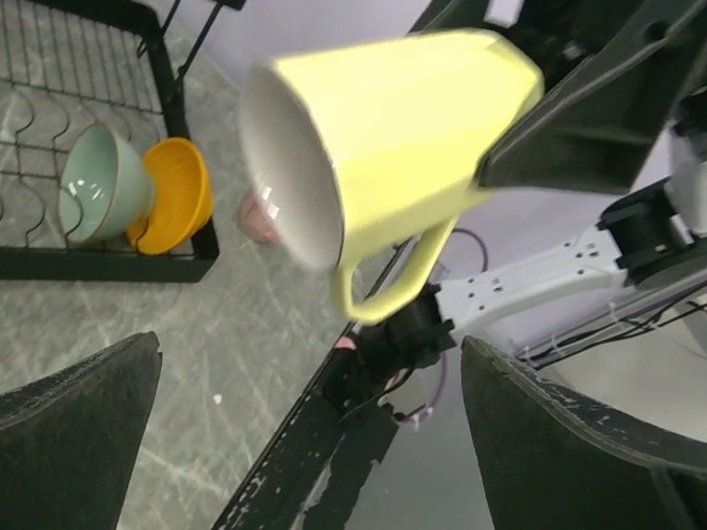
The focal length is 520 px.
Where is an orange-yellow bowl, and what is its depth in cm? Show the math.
Pixel: (174, 162)
Edge pixels: (162, 252), (187, 140)
Span in the image = √((187 - 162)² + (252 - 140)²) = 115 px
Real span ≈ 12.2 cm
Depth = focal length · real span / span in the image = 520 · 12.2 / 115 = 55.2 cm
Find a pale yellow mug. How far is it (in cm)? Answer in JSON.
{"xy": [374, 119], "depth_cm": 17.1}
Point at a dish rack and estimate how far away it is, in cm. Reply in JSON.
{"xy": [15, 65], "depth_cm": 61.1}
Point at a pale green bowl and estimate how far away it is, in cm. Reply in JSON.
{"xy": [101, 165], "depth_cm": 53.4}
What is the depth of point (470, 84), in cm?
19.0
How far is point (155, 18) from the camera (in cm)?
71.1
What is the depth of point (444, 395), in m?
0.762
